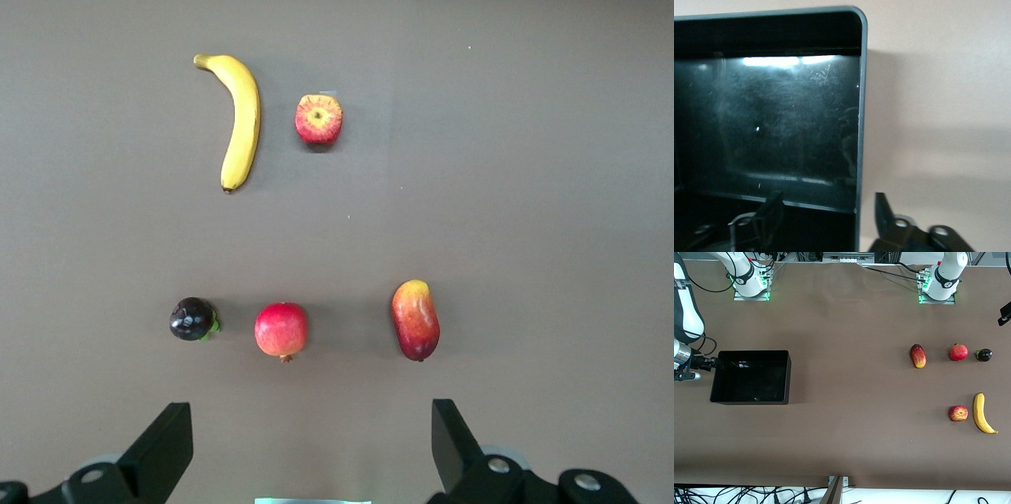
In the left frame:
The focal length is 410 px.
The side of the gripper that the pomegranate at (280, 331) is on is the left.
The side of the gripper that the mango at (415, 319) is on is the right.
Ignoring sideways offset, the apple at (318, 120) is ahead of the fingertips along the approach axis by 0.39 m.
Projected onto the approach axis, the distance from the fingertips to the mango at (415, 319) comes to 0.42 m.
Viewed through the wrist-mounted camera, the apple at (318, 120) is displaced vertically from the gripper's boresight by 0.21 m up.
